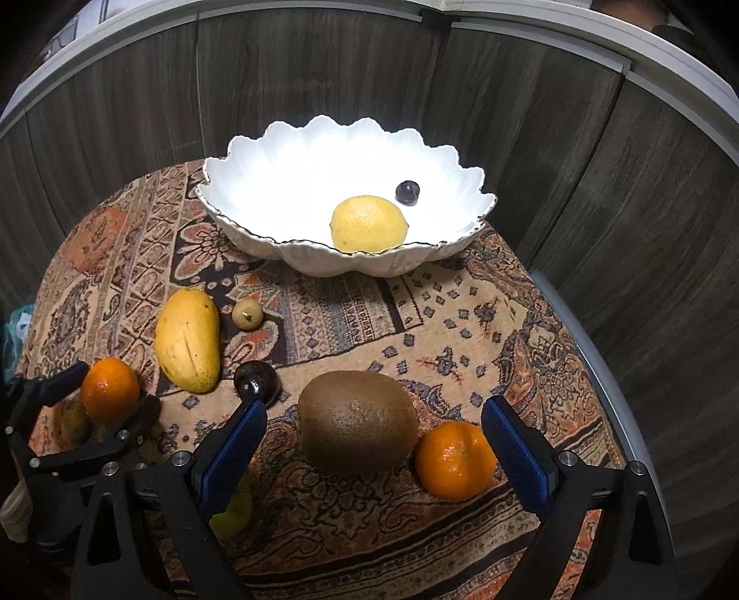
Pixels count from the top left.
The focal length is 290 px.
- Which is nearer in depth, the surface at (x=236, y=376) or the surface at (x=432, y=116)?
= surface at (x=236, y=376)
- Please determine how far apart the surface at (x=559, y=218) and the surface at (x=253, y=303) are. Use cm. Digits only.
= 36.9
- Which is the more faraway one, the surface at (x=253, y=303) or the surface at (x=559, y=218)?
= surface at (x=559, y=218)
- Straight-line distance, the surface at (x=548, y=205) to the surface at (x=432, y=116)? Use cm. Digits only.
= 32.1
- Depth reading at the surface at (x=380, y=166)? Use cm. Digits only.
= 32.9
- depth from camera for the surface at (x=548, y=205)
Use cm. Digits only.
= 30.8
